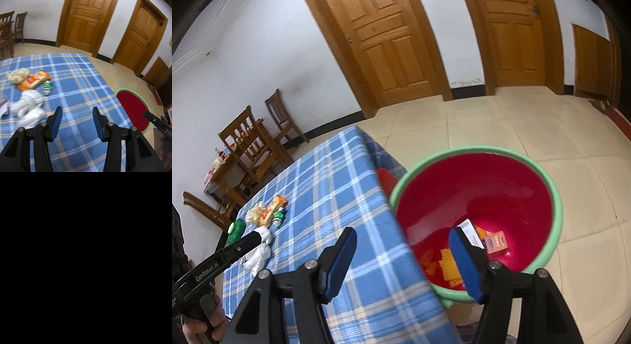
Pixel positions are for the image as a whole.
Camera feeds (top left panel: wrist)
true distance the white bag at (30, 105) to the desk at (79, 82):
0.2 meters
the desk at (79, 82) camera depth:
0.3 meters
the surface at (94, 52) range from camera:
1.7 meters
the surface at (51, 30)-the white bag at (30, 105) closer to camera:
The white bag at (30, 105)
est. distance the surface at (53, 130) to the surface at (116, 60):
2.2 meters
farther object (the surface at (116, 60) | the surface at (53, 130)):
The surface at (116, 60)
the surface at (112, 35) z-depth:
1.4 meters
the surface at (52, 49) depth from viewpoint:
1.5 meters
